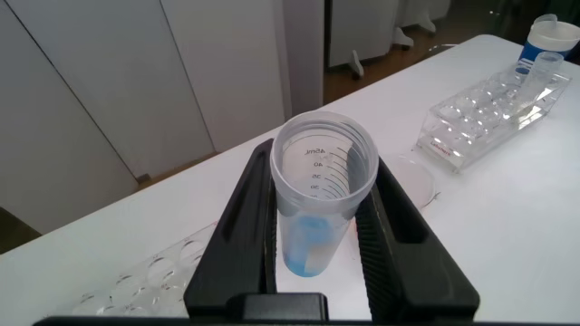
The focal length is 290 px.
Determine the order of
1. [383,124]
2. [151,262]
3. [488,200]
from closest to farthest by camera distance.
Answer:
[151,262] < [488,200] < [383,124]

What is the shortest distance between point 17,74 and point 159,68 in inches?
16.35

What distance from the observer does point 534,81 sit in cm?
44.2

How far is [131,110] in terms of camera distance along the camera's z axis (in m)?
1.171

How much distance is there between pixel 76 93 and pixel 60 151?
0.706 feet

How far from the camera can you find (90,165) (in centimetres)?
115.2

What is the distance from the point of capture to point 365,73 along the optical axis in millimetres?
1855

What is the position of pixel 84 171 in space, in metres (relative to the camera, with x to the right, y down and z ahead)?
(-0.781, 0.038, 1.135)

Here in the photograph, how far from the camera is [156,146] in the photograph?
1.328 metres

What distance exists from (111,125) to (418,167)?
1.164 metres

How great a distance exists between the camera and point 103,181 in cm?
122.3

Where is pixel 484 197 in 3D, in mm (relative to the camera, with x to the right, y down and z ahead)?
(283, 51, 413)

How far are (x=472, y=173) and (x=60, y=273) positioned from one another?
1.980ft

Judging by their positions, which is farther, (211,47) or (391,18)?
(391,18)

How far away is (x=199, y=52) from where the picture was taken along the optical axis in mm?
1095

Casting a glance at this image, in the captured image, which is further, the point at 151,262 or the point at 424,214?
the point at 424,214

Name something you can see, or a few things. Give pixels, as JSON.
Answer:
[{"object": "blue pigment", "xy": [311, 246]}]

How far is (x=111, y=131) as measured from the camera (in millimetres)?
1190
